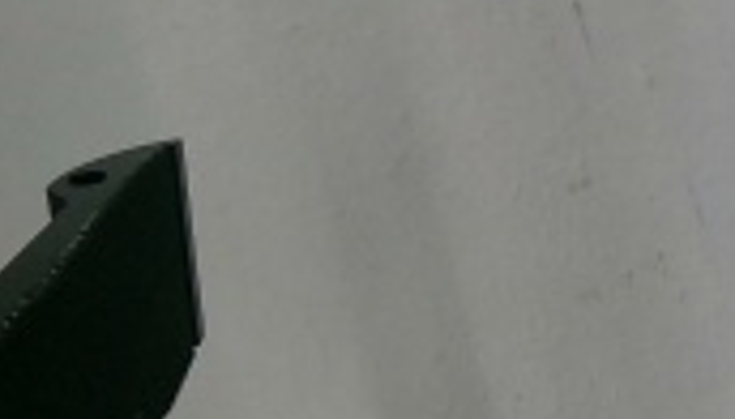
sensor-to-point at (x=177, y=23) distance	22.5 cm.
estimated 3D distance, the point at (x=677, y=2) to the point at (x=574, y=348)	9.3 cm.
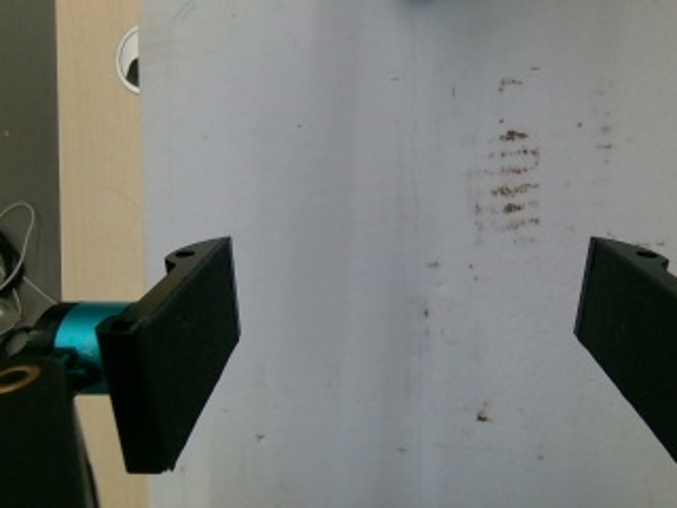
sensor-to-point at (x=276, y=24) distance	32.0 cm.
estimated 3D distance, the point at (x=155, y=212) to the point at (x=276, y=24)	16.0 cm.
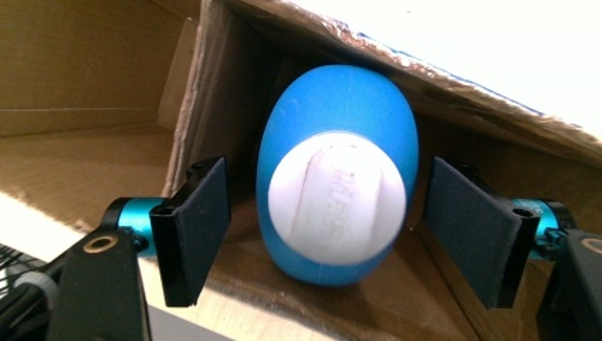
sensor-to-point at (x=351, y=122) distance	8.4 cm.
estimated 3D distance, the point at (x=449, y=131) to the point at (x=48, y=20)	26.2 cm.
